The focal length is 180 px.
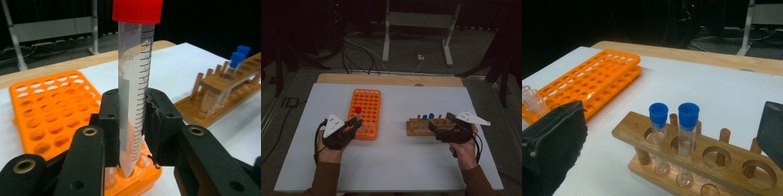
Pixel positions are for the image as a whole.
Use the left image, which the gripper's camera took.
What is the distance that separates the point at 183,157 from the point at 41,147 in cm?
17.6

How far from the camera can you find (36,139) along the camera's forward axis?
20.2 centimetres

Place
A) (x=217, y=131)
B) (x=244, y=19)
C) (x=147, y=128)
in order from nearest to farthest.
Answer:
1. (x=147, y=128)
2. (x=217, y=131)
3. (x=244, y=19)

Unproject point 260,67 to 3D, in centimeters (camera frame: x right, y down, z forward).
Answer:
(23.2, -5.5, 33.5)

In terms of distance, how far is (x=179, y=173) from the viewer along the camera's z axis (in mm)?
74

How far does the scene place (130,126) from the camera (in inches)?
3.67

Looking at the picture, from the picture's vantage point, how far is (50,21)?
1.529 metres

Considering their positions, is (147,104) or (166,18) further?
(166,18)

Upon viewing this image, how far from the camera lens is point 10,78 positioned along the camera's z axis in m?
0.404

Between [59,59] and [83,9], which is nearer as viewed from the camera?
[59,59]

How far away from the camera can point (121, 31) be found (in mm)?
72

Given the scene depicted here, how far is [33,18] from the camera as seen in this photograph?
5.408 feet

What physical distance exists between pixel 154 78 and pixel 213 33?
91.2 cm

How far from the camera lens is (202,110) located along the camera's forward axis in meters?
0.307

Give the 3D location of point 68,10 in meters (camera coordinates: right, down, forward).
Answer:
(-0.680, -0.968, 1.896)

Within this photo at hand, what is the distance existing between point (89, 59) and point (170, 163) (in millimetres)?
487

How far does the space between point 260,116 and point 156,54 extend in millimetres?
308

